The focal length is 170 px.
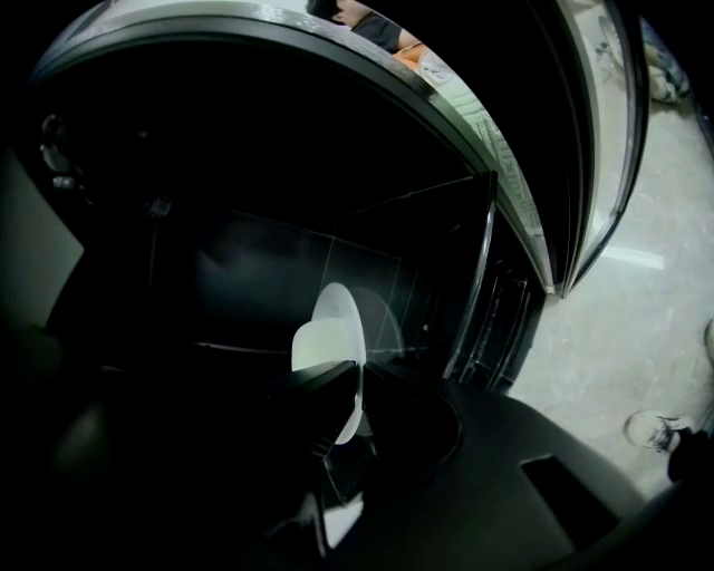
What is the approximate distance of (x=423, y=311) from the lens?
528 millimetres

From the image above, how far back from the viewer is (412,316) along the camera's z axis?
19.93 inches

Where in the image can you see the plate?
[331, 327]

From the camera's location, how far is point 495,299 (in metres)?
0.502

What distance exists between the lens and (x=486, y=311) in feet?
1.717
